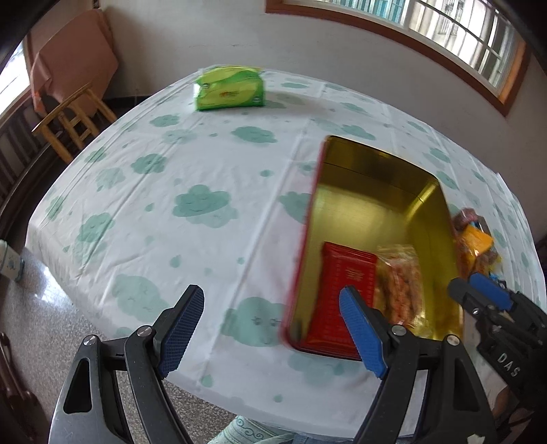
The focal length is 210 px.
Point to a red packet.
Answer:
(342,283)

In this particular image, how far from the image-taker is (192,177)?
0.247m

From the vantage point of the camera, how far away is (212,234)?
0.209 meters

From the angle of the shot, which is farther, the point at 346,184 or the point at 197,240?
the point at 346,184

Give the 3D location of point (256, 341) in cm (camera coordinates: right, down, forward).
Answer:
(-1.3, 9.2, 16.0)

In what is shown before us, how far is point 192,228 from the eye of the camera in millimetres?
210

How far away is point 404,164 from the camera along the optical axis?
23.0cm

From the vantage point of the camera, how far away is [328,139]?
0.229 meters

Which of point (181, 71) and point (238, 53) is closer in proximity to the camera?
point (238, 53)

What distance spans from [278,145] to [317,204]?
0.380 feet

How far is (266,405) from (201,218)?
0.194 m

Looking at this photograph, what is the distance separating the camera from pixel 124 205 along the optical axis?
0.219 metres

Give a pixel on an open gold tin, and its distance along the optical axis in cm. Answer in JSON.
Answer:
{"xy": [376, 212], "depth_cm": 24.1}

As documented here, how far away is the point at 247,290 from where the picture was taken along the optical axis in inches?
7.21

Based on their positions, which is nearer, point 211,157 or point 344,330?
point 344,330

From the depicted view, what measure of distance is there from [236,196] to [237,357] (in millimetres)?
168

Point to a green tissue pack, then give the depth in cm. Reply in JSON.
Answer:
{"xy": [229, 89], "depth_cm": 31.3}

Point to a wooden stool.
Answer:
(71, 123)

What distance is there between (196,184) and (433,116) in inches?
52.40

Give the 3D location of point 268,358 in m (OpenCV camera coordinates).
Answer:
(-0.003, 0.105, 0.154)

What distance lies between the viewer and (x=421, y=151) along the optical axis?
34.2 centimetres
